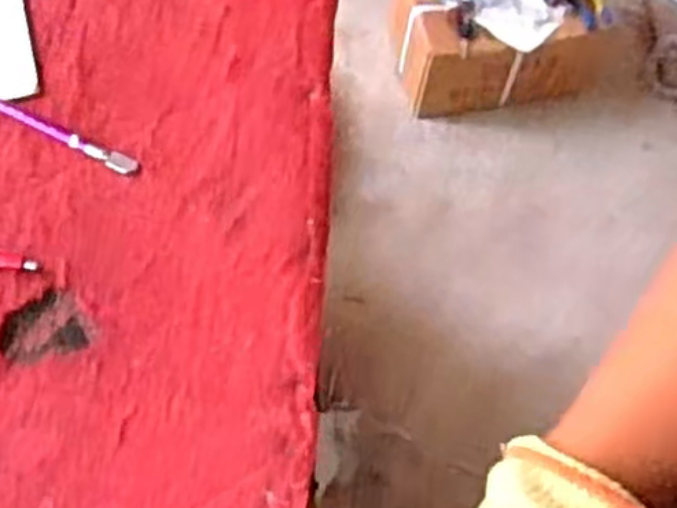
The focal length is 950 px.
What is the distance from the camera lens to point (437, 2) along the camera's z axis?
176.0 centimetres

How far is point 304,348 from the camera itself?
713 millimetres

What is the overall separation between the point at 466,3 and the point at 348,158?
351mm

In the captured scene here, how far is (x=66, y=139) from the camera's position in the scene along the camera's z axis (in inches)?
30.66

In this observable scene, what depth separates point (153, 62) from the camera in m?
0.82

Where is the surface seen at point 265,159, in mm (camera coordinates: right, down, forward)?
(-60, -76, 769)

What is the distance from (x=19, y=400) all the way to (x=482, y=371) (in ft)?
3.46

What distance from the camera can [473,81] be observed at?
5.907ft

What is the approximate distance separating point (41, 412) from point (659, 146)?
4.826 ft

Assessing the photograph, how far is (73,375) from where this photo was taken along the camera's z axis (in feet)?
2.24

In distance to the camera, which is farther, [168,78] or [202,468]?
[168,78]

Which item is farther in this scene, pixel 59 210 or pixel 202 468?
pixel 59 210

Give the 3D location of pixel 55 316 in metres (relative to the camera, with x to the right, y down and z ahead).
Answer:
(-0.217, 0.048, 0.707)

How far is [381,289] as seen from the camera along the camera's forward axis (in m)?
1.62

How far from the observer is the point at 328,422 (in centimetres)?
153.6

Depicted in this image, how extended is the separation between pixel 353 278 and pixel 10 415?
0.99 meters

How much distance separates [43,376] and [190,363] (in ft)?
0.36

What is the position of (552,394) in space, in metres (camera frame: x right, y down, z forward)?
(0.345, 0.232, 1.608)

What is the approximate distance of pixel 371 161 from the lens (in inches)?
68.24

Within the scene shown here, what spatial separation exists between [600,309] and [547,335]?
3.89 inches
